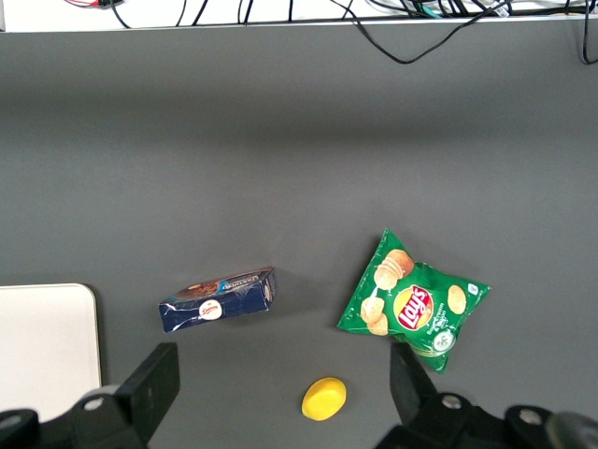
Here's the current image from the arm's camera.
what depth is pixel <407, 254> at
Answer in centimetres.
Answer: about 60.3 cm
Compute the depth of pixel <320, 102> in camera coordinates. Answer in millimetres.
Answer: about 614 mm
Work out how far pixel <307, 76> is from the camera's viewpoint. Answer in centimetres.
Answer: about 61.3 cm
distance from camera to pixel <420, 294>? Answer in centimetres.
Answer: about 57.2 cm
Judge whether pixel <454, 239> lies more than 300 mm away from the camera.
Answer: yes
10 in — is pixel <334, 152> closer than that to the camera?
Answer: no
